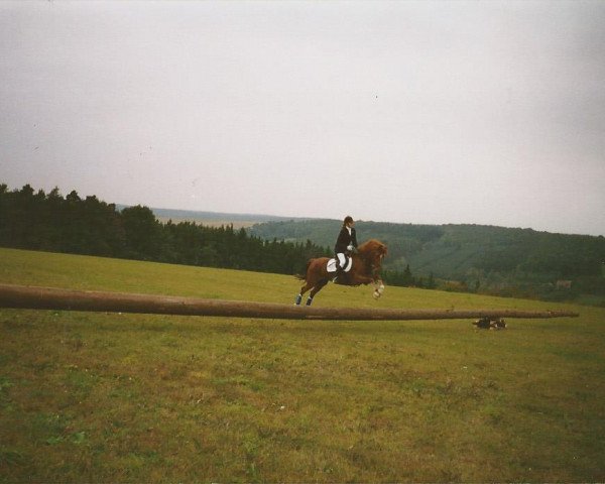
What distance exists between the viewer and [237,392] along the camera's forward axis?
5.75 m

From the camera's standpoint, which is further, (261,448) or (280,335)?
(280,335)

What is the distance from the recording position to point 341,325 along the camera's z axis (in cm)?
1256

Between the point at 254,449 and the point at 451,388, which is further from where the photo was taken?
the point at 451,388

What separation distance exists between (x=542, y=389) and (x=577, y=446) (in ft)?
8.59

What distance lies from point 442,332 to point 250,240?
68.0 m

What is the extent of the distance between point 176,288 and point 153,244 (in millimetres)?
53873

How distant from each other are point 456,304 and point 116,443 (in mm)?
22397

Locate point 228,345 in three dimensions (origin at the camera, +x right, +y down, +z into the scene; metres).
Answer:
(-1.66, 2.31, 8.29)

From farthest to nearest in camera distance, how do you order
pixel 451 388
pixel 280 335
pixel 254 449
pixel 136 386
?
pixel 280 335 > pixel 451 388 > pixel 136 386 > pixel 254 449

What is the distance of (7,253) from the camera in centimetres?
2545

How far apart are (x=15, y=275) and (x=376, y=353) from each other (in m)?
13.5

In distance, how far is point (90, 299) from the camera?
8008 millimetres

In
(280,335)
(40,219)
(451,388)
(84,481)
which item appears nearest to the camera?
(84,481)

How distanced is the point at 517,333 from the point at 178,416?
14.2 m

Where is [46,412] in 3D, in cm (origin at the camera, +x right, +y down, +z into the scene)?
(-304, 203, 441)

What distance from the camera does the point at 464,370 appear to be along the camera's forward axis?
8555 millimetres

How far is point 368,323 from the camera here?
13.6 meters

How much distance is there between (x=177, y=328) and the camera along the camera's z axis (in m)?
9.35

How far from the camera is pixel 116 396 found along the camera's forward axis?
16.6 feet

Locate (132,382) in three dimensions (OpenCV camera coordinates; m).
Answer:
(-2.57, 2.13, 5.59)

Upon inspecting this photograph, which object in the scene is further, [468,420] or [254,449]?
[468,420]

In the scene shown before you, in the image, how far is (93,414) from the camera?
14.8 feet
